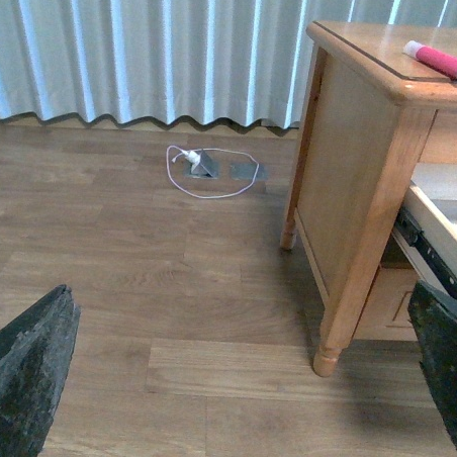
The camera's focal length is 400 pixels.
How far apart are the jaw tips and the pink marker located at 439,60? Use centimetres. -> approx. 42.8 centimetres
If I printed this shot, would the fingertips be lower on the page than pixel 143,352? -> no
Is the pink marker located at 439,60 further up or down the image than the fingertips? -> up
